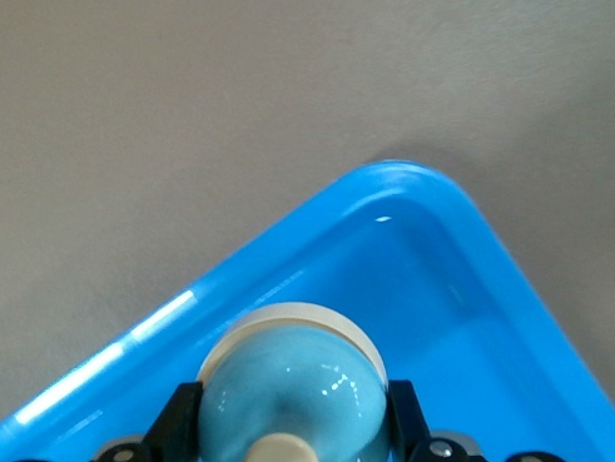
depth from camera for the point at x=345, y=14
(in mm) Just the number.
213

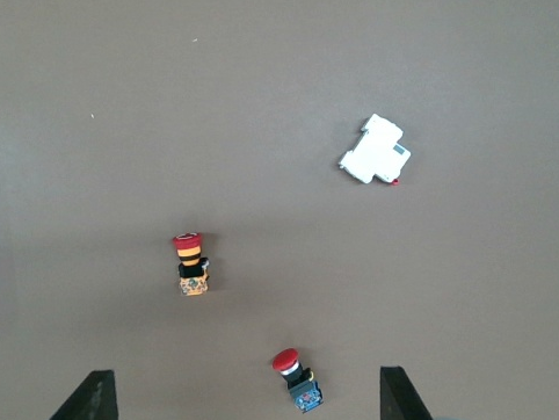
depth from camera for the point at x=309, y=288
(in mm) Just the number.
602

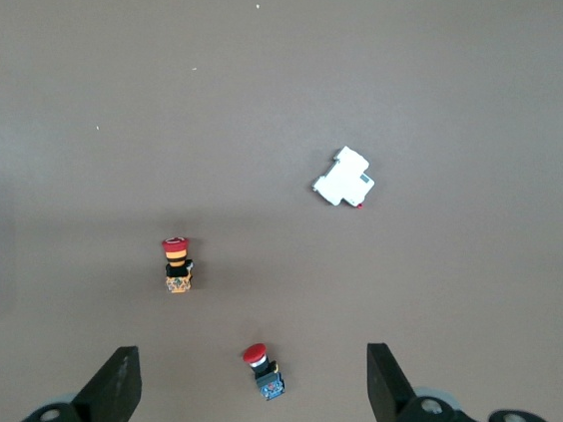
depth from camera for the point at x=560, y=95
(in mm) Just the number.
573

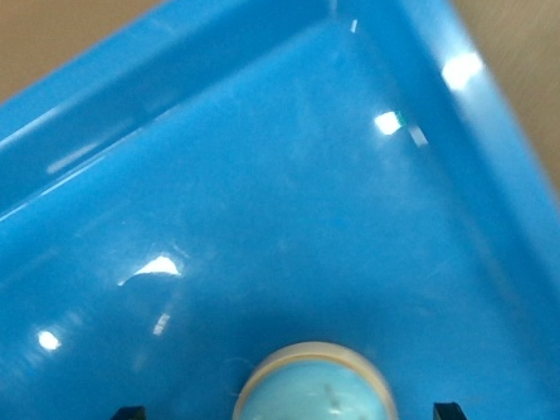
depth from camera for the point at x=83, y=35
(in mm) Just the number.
215

